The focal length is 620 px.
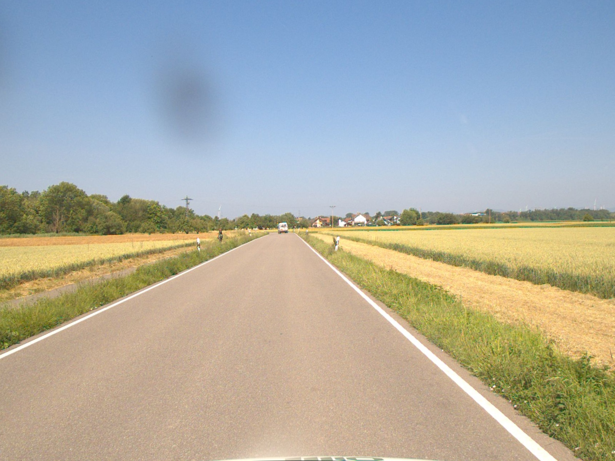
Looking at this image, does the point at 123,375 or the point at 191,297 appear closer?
the point at 123,375

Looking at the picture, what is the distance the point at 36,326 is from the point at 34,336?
0.41 meters

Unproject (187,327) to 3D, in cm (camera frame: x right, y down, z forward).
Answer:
(-189, 145, 974)

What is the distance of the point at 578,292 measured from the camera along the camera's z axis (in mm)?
17176

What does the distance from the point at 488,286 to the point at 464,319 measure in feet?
34.9

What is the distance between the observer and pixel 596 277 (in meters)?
17.5

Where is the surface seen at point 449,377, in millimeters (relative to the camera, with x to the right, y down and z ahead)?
(1512, 1494, 6625)

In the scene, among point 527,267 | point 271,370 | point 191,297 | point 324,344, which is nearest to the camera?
point 271,370

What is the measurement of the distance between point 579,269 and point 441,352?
40.5 ft

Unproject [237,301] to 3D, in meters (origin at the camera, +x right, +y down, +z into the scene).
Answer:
(-1.44, 1.40, 12.83)

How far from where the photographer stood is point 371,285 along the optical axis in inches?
602

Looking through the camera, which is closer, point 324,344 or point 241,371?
point 241,371

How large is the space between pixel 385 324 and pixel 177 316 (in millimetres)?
3789

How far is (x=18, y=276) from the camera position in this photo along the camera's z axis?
21.6m

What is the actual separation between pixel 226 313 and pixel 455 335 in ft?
15.1

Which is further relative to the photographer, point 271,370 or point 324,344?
point 324,344

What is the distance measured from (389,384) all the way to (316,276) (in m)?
12.8

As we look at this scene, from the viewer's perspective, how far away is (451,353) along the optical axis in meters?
7.73

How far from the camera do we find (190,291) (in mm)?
15757

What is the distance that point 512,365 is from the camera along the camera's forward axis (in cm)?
633

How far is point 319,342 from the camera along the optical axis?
836 centimetres

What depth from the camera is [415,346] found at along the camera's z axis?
27.2 feet

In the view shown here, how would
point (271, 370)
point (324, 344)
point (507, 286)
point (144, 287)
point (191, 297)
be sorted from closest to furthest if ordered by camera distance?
point (271, 370) → point (324, 344) → point (191, 297) → point (144, 287) → point (507, 286)
